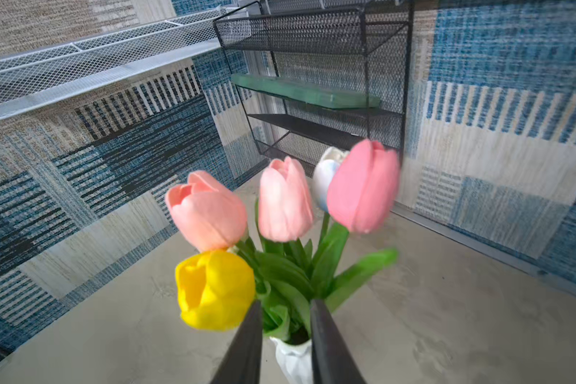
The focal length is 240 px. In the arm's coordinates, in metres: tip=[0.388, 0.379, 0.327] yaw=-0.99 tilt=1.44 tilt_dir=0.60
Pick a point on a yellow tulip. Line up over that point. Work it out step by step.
Yellow tulip: pixel (214, 289)
Where the gripper would land: below the image
Offset right in the image ≈ -0.028 m
Offset up in the image ≈ 0.008 m
Image right, in the arm's axes = (cos(yaw), sin(yaw)) = (cos(-0.99), sin(-0.99)) = (0.549, -0.836)
Image up, in the arm's axes = (-sin(yaw), cos(yaw)) = (0.836, 0.549)
Move = offset right · image right + offset up · image up = -0.028 · (0.549, -0.836) + 0.008 · (0.836, 0.549) = (-0.009, 0.028) m
New position = tip + move = (0.388, 0.379) + (-0.009, 0.028) = (0.379, 0.407) m
Distance to move = √((-0.009)² + 0.028²) = 0.029 m
Already lined up (within 0.02 m)? 0.029 ≥ 0.02, so no
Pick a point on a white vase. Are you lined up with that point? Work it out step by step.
White vase: pixel (295, 361)
Where the gripper would land: below the image
Offset right in the image ≈ -0.019 m
Offset up in the image ≈ 0.045 m
Image right, in the arm's axes = (cos(yaw), sin(yaw)) = (cos(-0.99), sin(-0.99)) = (0.549, -0.836)
Image up, in the arm's axes = (-sin(yaw), cos(yaw)) = (0.836, 0.549)
Move = offset right · image right + offset up · image up = -0.019 · (0.549, -0.836) + 0.045 · (0.836, 0.549) = (0.027, 0.041) m
New position = tip + move = (0.388, 0.379) + (0.027, 0.041) = (0.415, 0.420) m
Distance to move = √(0.027² + 0.041²) = 0.049 m
Lined up (within 0.02 m)? 0.049 ≥ 0.02, so no
